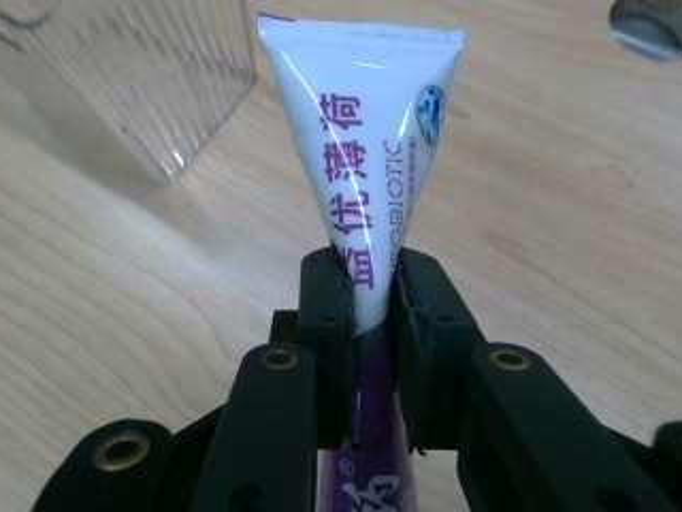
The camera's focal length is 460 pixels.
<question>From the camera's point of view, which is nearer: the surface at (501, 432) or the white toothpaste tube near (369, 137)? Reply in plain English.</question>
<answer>Closer: the surface at (501, 432)</answer>
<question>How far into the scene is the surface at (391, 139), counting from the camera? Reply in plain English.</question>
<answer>Looks like 8.5 cm.</answer>
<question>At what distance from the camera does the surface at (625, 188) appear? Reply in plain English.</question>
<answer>Around 22.2 cm.</answer>
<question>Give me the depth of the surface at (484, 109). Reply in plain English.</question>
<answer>Approximately 23.7 cm.</answer>
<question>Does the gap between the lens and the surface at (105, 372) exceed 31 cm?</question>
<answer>no</answer>
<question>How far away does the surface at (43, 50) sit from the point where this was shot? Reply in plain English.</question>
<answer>Approximately 12.6 cm.</answer>
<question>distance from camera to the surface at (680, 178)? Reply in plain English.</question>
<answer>Its depth is about 22.4 cm.</answer>
